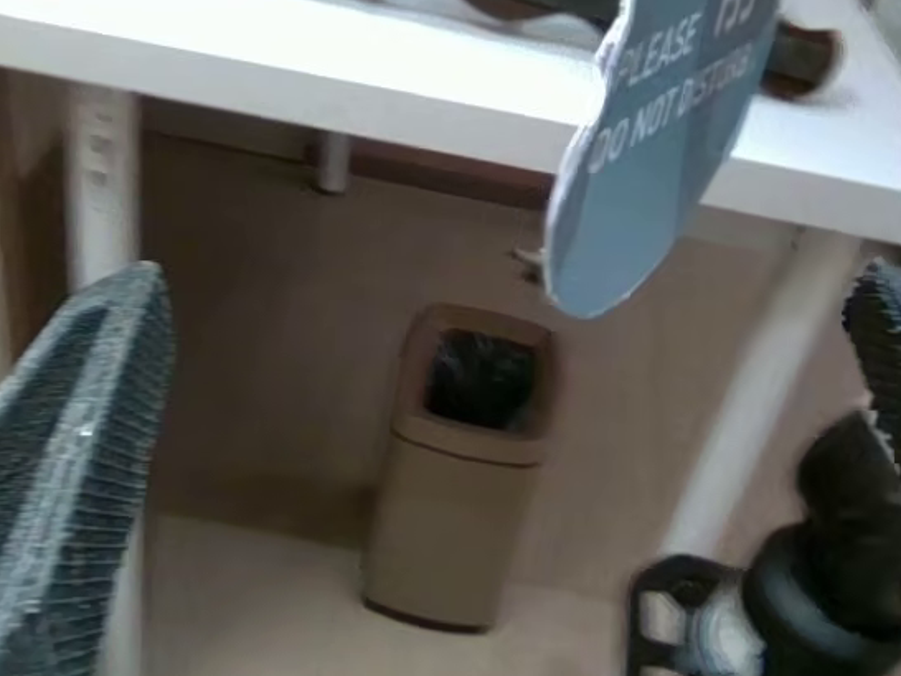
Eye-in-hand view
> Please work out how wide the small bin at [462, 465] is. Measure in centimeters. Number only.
15.0
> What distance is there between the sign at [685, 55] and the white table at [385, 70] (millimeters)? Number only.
459
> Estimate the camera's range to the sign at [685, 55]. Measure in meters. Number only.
0.161
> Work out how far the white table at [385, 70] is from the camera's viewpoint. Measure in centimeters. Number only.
60.4
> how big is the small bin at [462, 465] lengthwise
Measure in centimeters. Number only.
35.3
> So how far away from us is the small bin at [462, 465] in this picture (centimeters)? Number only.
104.7
